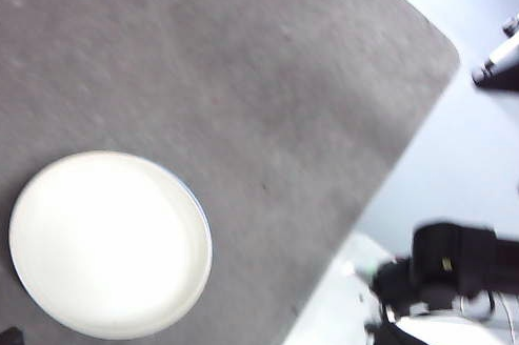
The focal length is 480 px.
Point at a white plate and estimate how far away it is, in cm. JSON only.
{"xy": [112, 236], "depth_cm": 50.4}
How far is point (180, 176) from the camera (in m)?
0.570
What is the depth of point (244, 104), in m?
0.641
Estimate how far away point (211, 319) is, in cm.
51.8
